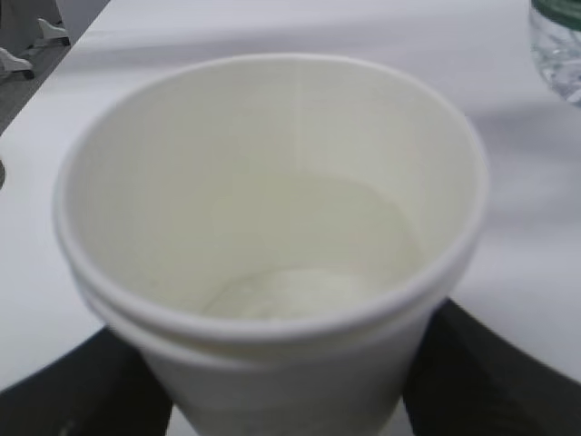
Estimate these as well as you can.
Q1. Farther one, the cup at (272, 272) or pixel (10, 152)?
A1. pixel (10, 152)

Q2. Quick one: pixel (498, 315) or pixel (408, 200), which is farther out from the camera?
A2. pixel (498, 315)

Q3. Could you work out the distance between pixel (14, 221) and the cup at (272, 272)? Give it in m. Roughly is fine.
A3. 0.19 m

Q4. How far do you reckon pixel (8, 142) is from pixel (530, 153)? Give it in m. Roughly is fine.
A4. 0.35 m

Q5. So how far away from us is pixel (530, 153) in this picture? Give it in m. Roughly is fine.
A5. 0.27 m

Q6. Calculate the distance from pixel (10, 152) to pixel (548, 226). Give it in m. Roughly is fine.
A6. 0.34 m

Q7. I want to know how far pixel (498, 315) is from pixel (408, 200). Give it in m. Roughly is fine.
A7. 0.11 m

